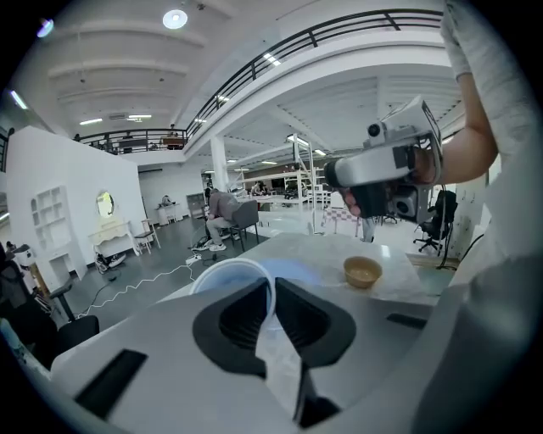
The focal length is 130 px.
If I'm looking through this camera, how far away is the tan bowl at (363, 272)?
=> approx. 0.34 m
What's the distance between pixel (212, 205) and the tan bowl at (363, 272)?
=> approx. 2.02 m
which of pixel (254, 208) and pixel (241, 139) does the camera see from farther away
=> pixel (241, 139)
